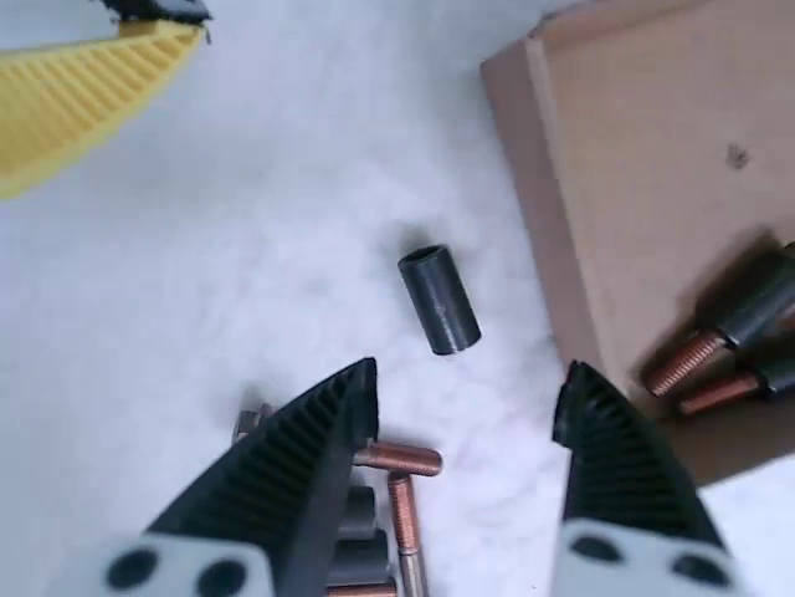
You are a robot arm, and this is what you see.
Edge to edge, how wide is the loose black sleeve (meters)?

0.017 m

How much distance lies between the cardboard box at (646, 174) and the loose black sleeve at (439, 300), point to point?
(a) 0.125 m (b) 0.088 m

(b) 0.088 m

